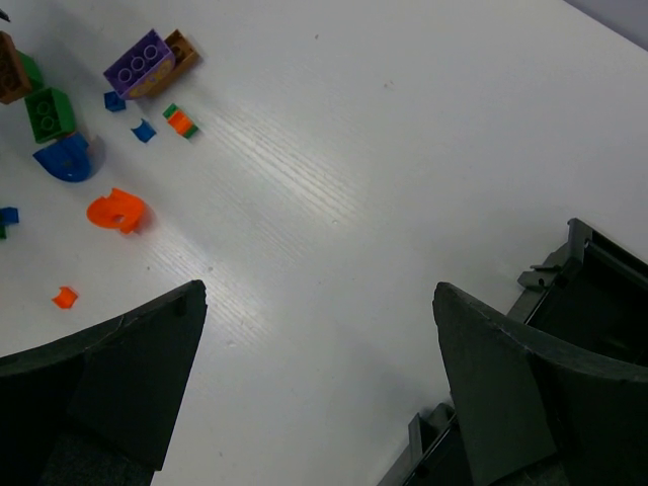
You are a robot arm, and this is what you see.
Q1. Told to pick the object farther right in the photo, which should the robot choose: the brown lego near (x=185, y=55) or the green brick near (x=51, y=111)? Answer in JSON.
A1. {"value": "the brown lego"}

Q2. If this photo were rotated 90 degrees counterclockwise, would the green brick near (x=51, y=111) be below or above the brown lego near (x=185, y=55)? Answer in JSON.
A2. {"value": "below"}

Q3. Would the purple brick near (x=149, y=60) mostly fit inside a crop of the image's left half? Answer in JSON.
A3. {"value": "yes"}

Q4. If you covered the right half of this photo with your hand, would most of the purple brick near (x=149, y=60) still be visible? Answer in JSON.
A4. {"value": "yes"}

